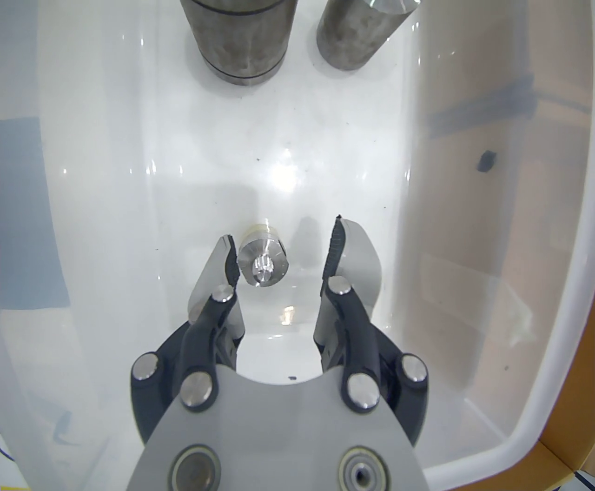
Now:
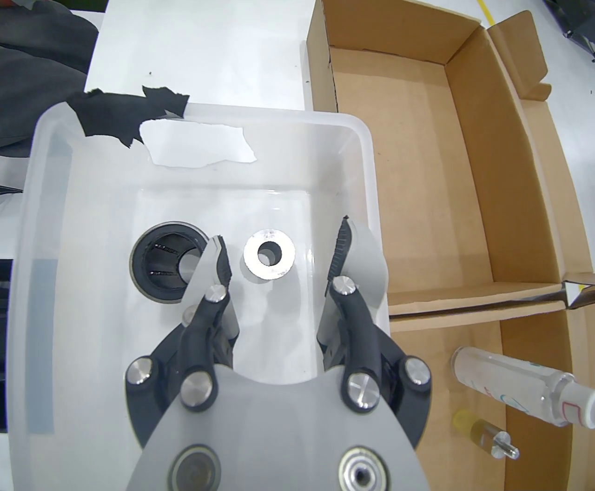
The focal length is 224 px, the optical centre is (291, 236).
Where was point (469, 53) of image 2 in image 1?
out of view
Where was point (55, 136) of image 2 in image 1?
out of view
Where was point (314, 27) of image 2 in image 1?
out of view
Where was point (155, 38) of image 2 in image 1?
out of view
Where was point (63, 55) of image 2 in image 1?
out of view
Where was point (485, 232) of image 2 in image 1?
out of view
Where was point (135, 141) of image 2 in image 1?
out of view
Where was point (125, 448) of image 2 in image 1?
[158, 288]
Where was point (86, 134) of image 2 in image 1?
out of view
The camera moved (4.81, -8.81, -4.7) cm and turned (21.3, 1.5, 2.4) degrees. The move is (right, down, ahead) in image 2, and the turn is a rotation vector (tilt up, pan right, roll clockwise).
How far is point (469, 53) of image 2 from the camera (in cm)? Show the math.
In image 1: out of view, so can't triangulate
Depth ≈ 26.0 cm
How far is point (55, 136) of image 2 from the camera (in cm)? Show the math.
In image 1: out of view, so can't triangulate
Depth ≈ 11.8 cm
